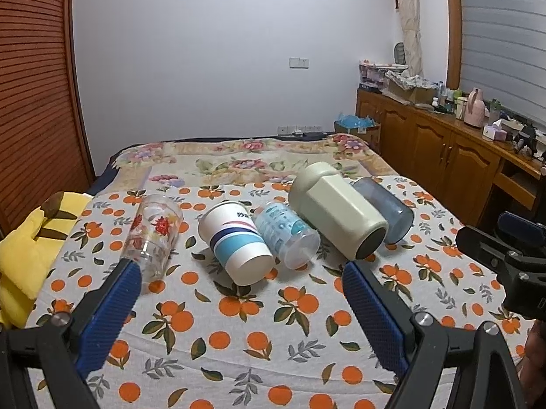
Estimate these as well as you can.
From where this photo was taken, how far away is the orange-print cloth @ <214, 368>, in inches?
Around 8.0 in.

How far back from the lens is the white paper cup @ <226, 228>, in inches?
I'd say 11.8 in.

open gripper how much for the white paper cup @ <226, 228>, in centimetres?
I'd say 5.5 cm.

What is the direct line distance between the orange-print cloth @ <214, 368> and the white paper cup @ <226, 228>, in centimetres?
Estimated: 15.2 cm.

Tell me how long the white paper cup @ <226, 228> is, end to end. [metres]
I'd put the white paper cup @ <226, 228> at 0.101 m.

